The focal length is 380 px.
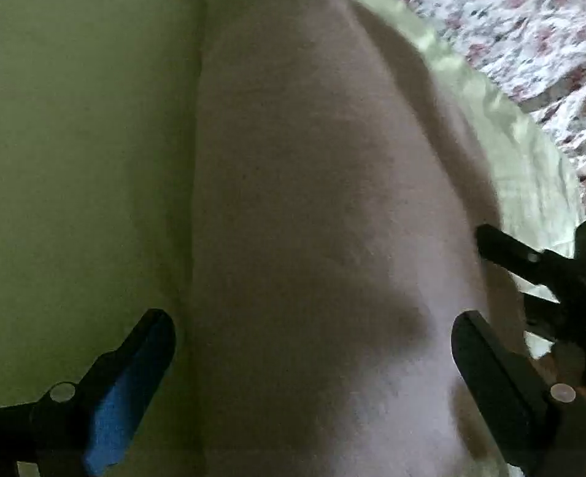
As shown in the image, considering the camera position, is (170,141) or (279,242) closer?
(279,242)

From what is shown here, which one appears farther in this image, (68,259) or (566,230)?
(566,230)

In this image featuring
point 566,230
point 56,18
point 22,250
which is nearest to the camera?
point 22,250

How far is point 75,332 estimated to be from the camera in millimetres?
106

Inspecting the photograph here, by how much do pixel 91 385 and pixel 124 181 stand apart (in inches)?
3.17

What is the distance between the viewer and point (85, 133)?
0.406 ft

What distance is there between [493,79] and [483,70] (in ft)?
0.123

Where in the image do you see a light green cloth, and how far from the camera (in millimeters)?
(2, 116), 101 millimeters

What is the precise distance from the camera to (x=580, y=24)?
407 mm

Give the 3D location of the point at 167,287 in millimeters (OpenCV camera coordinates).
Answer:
(-45, 18, 132)

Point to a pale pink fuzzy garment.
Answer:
(315,239)

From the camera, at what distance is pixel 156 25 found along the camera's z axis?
0.520ft

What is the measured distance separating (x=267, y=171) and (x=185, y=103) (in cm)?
6.6

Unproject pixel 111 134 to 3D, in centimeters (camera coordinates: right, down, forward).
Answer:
(-7.1, -3.8, 13.1)

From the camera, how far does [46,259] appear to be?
106 millimetres

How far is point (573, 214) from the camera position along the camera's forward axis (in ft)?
1.921

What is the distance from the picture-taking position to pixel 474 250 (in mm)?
195

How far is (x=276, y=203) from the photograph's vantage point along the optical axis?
0.119 meters

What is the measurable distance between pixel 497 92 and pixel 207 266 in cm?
54.2
